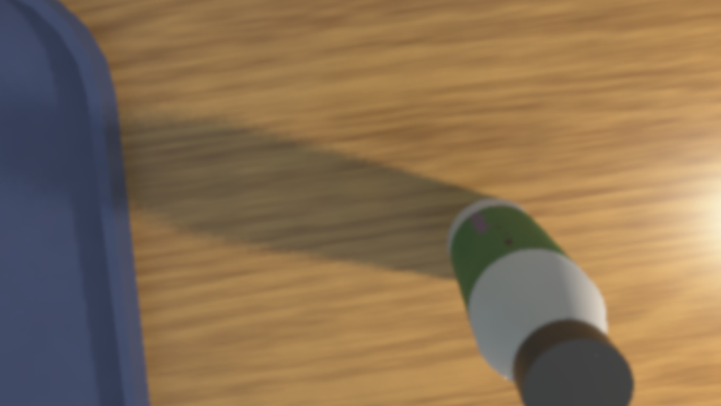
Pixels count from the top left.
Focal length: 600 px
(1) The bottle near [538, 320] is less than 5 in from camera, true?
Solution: no
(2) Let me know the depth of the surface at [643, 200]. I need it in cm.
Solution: 27.8 cm
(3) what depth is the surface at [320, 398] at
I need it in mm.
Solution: 310 mm
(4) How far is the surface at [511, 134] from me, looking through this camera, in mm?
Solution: 275 mm
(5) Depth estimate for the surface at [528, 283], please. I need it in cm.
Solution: 18.1 cm
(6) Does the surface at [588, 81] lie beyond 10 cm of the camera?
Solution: yes
